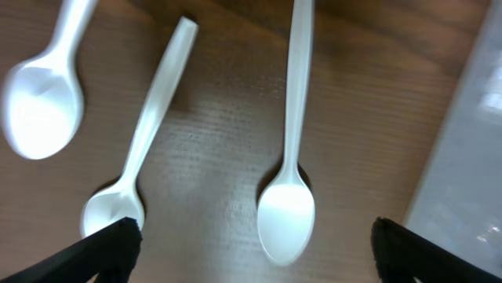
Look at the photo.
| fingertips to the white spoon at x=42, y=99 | 0.132 m |
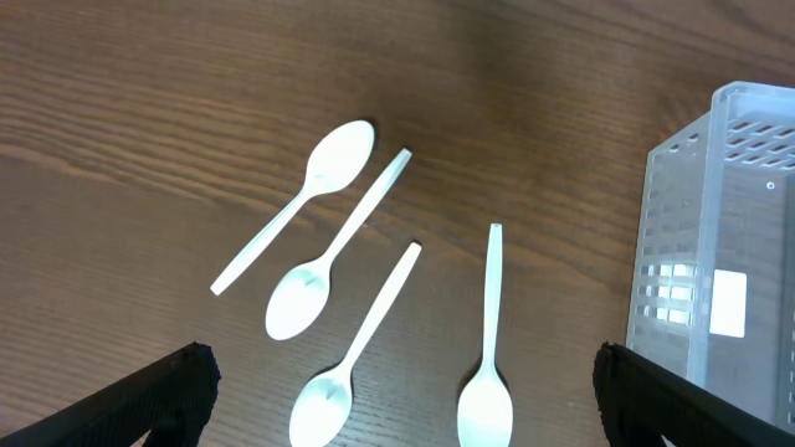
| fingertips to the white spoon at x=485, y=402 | 0.217 m |
